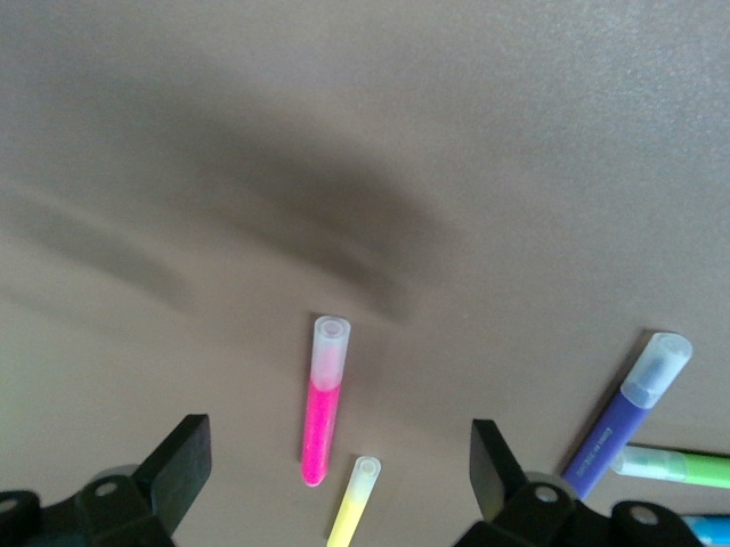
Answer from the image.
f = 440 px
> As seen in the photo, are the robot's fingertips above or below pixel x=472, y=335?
Below
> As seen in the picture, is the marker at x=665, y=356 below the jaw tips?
Nope
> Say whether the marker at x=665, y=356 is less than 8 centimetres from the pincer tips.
Nope
